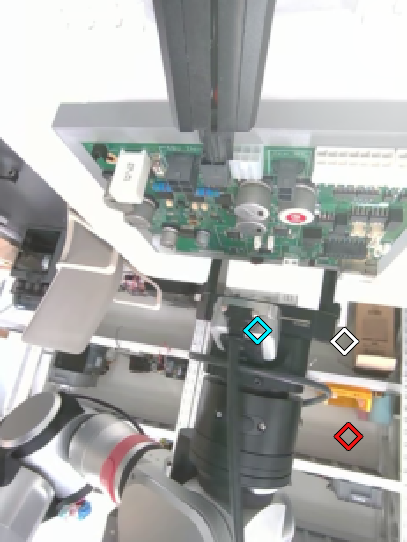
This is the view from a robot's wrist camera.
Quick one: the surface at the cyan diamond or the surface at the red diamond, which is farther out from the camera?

The surface at the red diamond.

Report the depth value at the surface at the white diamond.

~2.48 metres.

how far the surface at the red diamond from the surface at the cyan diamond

~2.71 metres.

